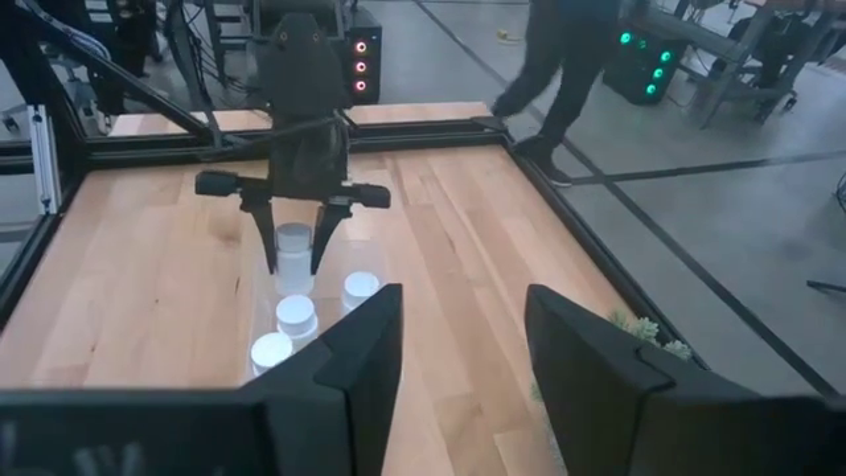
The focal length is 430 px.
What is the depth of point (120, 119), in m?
0.788
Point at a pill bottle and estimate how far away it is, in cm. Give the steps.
Location: (271, 349)
Endpoints: (251, 361), (289, 338)
Apparent size = sqrt((289 - 251)**2 + (361 - 338)**2) = 44 px
Actual size ~ 3.7 cm
Depth = focal length * actual size / apparent size = 430 * 3.7 / 44 = 36.2 cm
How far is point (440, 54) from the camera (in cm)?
376.6
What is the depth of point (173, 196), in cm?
64.0
